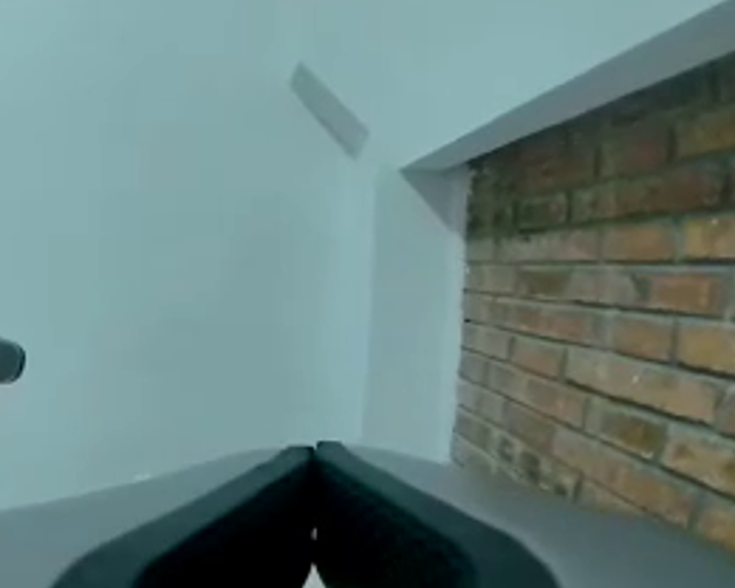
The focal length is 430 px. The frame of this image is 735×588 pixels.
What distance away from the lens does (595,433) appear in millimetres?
561

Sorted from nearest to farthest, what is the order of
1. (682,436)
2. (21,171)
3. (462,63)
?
(682,436), (462,63), (21,171)

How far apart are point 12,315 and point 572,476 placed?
1101 millimetres

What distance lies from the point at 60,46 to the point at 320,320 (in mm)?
903

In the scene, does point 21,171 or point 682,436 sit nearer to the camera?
point 682,436

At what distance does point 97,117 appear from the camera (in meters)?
0.786

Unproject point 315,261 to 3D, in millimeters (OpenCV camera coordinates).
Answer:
(-118, -73, 961)

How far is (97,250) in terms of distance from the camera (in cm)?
81.0

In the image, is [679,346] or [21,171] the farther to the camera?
[21,171]

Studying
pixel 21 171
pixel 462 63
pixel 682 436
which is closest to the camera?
pixel 682 436

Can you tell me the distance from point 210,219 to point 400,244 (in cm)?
41.7

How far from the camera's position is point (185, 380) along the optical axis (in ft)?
2.896

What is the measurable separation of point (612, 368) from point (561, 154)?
12.95 inches

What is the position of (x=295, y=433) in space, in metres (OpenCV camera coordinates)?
(-0.160, 0.323, 0.959)

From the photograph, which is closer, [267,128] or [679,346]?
[679,346]

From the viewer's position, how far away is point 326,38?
2.693ft

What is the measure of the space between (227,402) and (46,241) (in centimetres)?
54.0

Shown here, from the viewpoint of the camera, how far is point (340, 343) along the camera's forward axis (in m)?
0.967

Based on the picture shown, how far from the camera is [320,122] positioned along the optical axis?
0.952 metres

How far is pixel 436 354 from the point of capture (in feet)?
3.020

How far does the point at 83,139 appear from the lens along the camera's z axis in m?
0.780

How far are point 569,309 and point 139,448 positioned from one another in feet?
2.930

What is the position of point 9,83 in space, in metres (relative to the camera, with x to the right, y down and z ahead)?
(-0.822, -0.470, 0.706)
